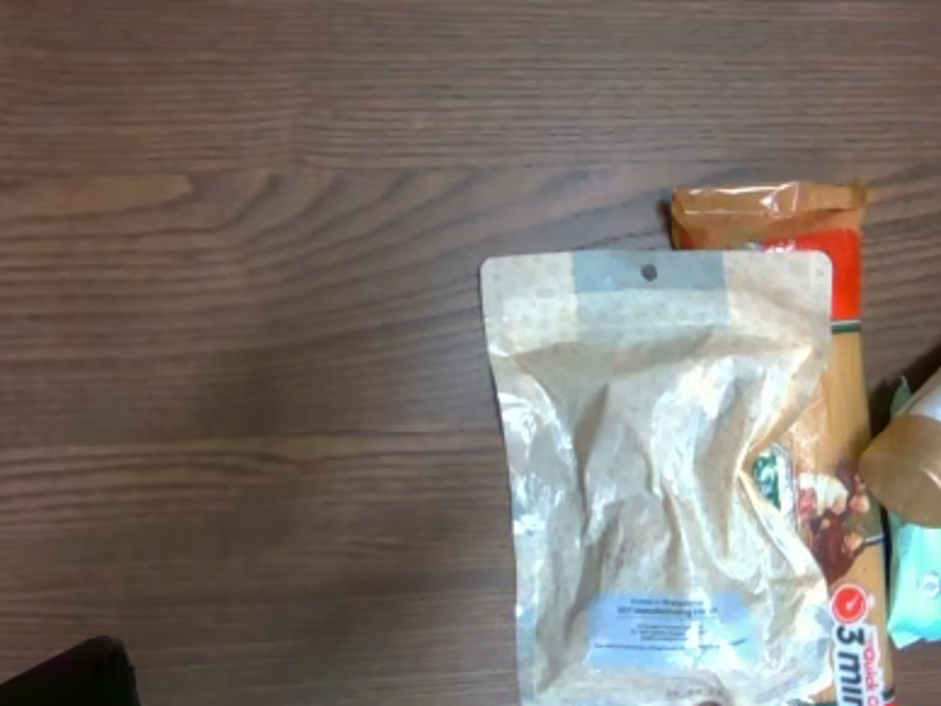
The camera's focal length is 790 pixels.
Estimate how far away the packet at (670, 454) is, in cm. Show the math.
Actual size ~ 21.5 cm
Edges: (653, 252), (692, 704)
Apparent size = sqrt((692 - 653)**2 + (704 - 252)**2) = 454 px
Distance from the camera = focal length * actual size / apparent size = 790 * 21.5 / 454 = 37.4 cm
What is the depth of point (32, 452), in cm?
35.9
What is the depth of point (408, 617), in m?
0.382
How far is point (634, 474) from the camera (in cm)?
35.8
